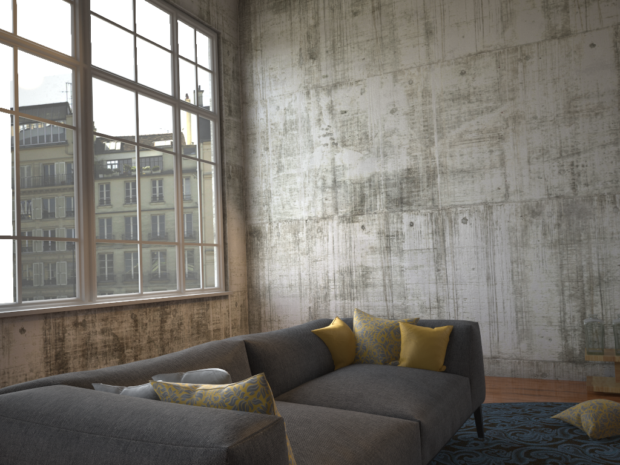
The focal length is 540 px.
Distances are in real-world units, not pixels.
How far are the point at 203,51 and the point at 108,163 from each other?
2.29m

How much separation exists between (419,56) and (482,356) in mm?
3927

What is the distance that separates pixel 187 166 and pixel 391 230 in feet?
8.31

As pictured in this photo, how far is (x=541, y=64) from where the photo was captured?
5.59 meters

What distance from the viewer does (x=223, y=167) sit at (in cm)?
695

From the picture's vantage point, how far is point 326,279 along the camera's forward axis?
264 inches

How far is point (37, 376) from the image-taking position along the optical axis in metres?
4.45

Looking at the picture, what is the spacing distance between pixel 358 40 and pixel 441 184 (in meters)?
2.09

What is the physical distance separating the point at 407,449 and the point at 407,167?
438cm

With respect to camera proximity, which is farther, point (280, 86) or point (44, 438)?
point (280, 86)

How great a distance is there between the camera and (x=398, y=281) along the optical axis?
20.5ft

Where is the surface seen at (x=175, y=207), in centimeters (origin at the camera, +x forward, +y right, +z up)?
(615, -154, 48)

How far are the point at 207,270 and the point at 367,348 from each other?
3.49 metres

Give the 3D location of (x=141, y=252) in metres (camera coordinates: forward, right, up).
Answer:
(5.65, -1.77, -0.02)

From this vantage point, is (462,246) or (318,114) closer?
(462,246)

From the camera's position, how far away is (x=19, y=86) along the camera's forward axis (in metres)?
4.51

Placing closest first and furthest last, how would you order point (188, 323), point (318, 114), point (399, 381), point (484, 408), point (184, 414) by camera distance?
point (184, 414) < point (399, 381) < point (484, 408) < point (188, 323) < point (318, 114)

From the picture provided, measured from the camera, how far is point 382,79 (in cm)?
640

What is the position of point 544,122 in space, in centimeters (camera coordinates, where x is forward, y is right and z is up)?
(557, 244, 133)

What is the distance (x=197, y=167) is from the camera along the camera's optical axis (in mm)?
6536

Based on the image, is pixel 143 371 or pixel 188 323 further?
pixel 188 323

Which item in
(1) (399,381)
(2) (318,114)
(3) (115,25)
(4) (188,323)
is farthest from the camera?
(2) (318,114)

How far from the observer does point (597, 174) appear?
5345 millimetres
